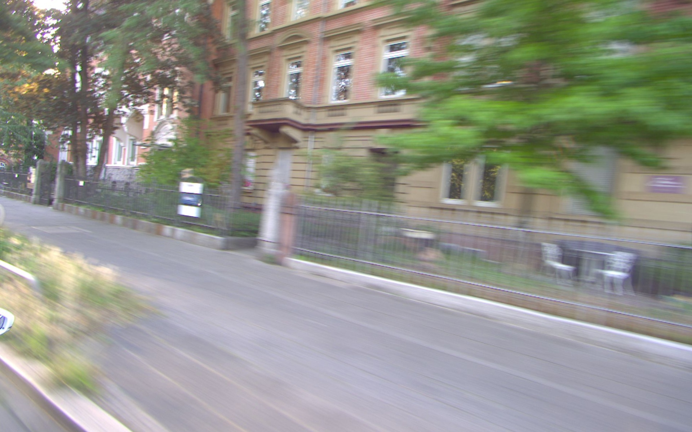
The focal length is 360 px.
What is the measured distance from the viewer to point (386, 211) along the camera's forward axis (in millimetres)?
6788

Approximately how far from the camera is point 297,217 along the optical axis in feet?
23.0

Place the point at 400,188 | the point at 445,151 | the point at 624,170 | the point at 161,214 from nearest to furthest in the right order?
the point at 445,151
the point at 624,170
the point at 161,214
the point at 400,188

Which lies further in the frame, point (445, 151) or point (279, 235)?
point (279, 235)

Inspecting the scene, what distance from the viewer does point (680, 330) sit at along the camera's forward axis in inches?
172

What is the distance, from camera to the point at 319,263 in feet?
22.0

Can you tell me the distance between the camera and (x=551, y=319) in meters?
4.44

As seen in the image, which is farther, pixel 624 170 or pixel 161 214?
pixel 161 214

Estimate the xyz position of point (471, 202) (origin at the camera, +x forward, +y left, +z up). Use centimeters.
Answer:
(1076, -374, 66)

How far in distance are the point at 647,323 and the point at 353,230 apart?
4.86m

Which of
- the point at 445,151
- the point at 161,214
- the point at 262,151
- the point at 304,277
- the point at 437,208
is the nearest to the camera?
the point at 445,151

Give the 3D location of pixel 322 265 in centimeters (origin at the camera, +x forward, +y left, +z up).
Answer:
(665, 48, -71)

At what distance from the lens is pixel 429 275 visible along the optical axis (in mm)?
5445

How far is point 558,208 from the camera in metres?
9.60

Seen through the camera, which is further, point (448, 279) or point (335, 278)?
point (335, 278)

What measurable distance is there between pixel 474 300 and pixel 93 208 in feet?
43.7

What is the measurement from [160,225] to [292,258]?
5109 millimetres

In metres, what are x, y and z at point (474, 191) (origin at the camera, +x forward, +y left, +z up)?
(10.91, -3.90, 1.02)

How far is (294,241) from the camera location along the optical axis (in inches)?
281

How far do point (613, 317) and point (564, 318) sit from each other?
513mm

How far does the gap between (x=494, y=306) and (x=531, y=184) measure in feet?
5.47

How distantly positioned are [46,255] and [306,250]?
4.18m

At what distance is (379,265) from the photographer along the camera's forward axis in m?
6.83
